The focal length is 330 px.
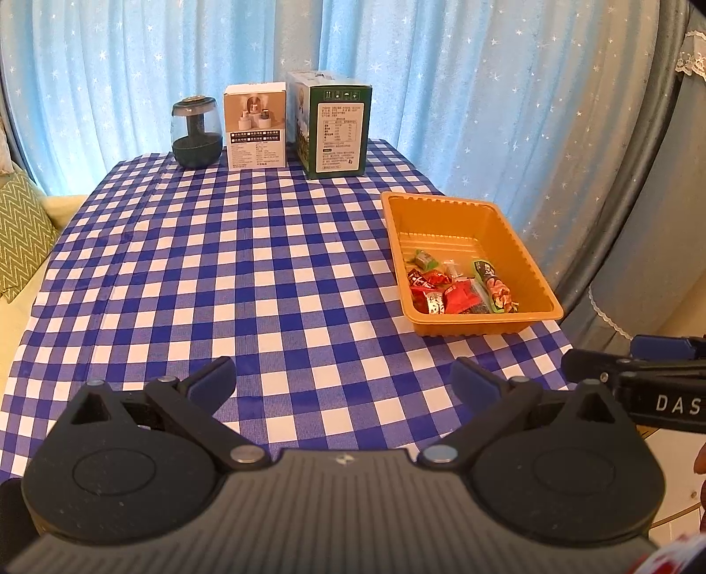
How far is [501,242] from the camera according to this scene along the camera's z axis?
1.594 feet

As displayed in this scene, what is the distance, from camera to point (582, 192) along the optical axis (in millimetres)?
964

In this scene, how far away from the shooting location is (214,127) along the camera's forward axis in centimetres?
68.6

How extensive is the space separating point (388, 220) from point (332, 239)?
0.105 meters

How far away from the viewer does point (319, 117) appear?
577 millimetres

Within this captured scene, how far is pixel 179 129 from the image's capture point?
25.31 inches

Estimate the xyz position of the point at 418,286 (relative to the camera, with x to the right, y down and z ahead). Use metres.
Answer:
(0.098, 0.009, 0.432)

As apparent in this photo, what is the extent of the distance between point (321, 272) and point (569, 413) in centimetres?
41.4

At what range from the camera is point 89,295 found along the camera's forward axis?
0.386 meters

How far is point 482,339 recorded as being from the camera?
1.289ft

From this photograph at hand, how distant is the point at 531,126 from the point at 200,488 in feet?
3.842

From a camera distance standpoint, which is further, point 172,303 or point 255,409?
point 172,303

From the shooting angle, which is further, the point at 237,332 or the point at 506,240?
the point at 506,240

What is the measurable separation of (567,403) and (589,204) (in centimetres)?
126.5

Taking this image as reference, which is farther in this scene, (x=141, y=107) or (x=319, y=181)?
(x=141, y=107)

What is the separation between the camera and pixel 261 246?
1.631 ft

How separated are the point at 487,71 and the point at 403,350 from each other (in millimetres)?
853

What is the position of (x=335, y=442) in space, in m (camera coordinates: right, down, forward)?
(-0.009, 0.156, 0.289)

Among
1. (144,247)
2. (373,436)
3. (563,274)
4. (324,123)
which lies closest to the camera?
(373,436)

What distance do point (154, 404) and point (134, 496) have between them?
3.8 cm

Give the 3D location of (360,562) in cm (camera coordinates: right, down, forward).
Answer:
(0.2, 4.1, 3.5)

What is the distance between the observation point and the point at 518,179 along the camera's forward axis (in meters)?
1.016

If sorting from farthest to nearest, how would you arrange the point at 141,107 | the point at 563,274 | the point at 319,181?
the point at 563,274
the point at 141,107
the point at 319,181
